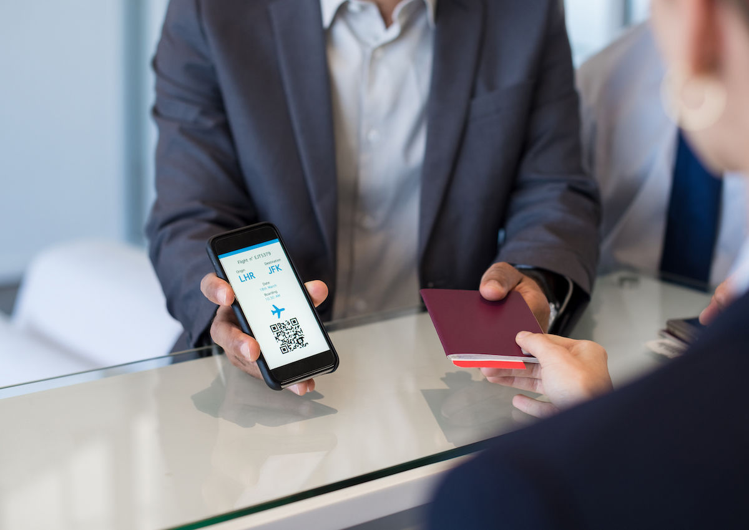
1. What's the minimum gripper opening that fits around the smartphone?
5.9 centimetres.
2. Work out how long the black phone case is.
13.0 centimetres.
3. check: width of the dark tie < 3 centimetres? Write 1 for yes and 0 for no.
0
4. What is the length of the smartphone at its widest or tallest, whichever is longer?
13.2 centimetres.
